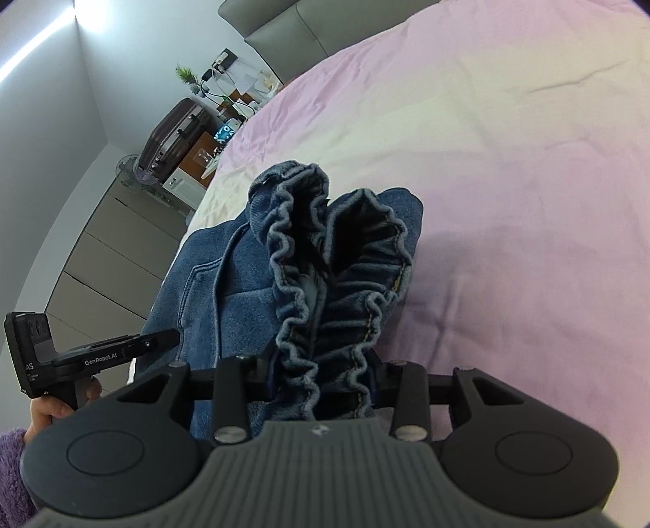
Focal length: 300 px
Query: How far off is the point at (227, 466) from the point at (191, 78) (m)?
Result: 1.937 metres.
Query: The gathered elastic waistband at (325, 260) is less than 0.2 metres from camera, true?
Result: Yes.
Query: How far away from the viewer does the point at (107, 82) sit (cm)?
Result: 154.0 centimetres.
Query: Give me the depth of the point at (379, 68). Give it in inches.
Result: 18.9 inches.
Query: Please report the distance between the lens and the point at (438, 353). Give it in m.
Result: 0.202 metres.
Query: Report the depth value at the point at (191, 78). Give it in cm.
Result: 142.8 centimetres.
